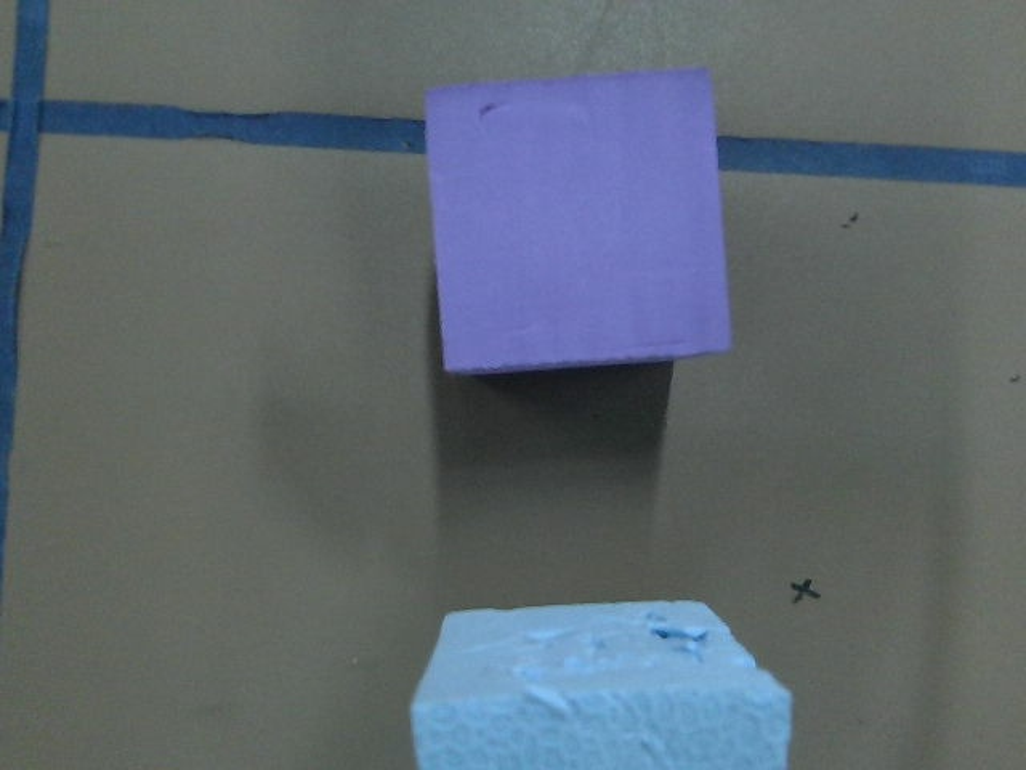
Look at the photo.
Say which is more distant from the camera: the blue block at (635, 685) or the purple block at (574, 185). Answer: the purple block
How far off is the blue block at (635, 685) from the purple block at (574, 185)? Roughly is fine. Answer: 96 mm
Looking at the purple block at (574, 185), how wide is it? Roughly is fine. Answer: 59 mm
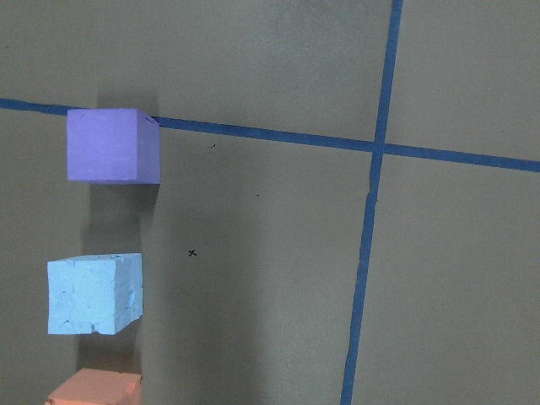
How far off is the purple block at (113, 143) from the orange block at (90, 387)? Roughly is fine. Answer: 220 mm
